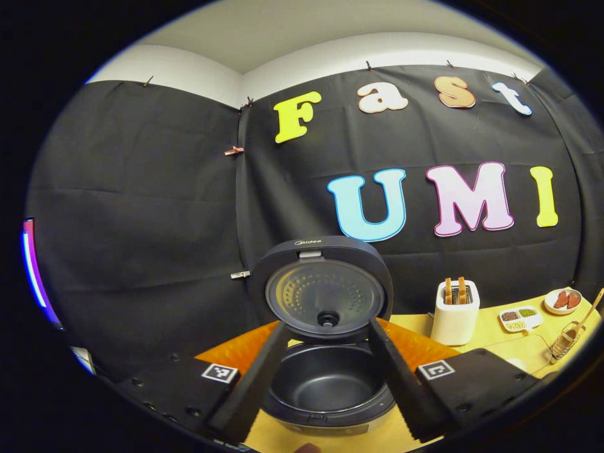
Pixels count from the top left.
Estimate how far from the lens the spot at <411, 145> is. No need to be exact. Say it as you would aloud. Twenty-seven inches
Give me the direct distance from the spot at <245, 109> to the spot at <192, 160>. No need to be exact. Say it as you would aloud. Twenty-five inches
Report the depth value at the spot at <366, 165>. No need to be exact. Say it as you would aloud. Thirty-one inches
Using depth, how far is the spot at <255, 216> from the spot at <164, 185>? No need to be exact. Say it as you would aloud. Twenty-one inches
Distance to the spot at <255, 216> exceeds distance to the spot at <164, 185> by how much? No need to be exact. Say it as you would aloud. Fourteen inches
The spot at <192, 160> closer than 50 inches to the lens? Yep
